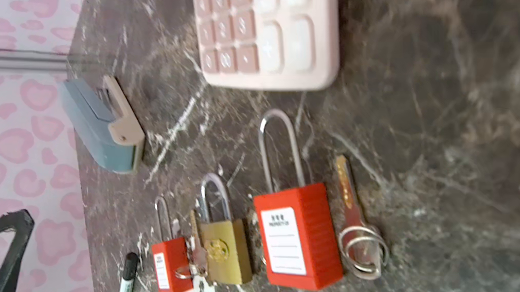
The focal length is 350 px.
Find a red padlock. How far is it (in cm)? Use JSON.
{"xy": [291, 212], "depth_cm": 16.9}
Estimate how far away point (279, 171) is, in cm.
20.7
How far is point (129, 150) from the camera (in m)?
0.372
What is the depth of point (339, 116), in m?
0.167
